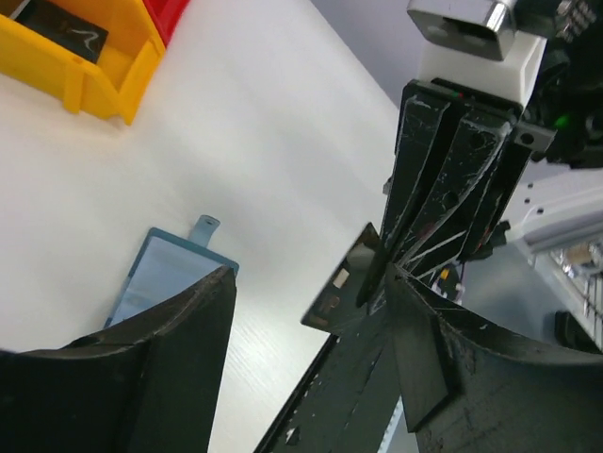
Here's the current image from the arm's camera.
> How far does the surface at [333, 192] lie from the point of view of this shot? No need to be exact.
Around 55 centimetres.
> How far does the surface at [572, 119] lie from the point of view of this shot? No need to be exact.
Around 23 centimetres.
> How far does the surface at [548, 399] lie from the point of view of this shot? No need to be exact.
Around 5 centimetres.
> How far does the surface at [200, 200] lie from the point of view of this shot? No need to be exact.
Around 42 centimetres.
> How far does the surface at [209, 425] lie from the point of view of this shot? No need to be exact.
Around 11 centimetres.
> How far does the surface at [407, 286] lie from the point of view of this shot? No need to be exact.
Around 12 centimetres.
